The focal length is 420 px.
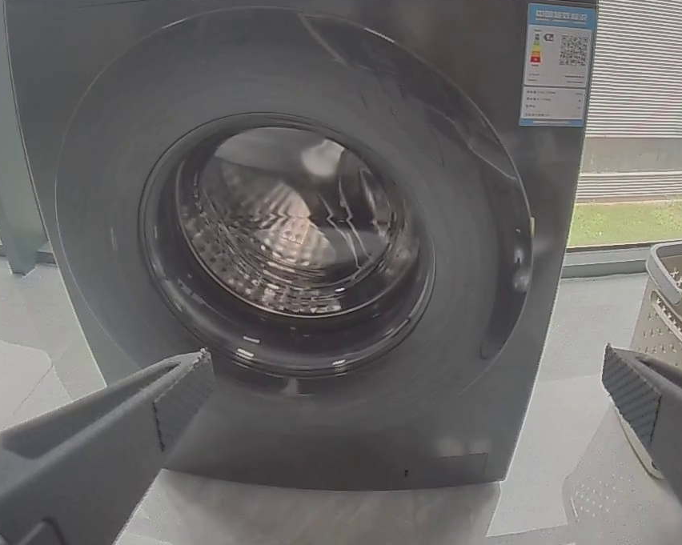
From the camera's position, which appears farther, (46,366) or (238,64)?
(46,366)

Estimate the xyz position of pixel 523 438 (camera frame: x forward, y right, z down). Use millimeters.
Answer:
(732, 322, 321)

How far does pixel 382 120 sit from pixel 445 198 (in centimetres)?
9.3

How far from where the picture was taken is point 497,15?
275 millimetres

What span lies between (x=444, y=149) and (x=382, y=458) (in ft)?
1.529

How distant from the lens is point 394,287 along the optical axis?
46.1 centimetres

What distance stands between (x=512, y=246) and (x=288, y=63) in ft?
0.873

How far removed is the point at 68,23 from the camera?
1.020ft

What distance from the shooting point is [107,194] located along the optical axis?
15.00 inches

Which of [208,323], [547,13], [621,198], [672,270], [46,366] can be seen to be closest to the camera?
[547,13]

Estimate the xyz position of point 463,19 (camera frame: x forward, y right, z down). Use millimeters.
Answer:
(280, 97, -200)

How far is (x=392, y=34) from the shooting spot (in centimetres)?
29.4

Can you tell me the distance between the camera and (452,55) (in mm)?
299

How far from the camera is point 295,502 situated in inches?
26.62

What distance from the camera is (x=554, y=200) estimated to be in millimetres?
368

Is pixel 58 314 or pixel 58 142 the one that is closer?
pixel 58 142

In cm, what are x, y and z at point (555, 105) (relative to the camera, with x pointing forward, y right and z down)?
(31.5, 19.0, -14.1)

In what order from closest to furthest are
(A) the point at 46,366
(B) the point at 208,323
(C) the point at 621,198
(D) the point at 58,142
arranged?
1. (D) the point at 58,142
2. (B) the point at 208,323
3. (A) the point at 46,366
4. (C) the point at 621,198

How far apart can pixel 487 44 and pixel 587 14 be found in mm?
98

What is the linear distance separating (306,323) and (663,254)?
584 mm

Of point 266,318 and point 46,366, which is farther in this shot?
point 46,366

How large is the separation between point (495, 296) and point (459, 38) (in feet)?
0.859

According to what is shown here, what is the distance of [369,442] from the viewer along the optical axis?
58.9 centimetres
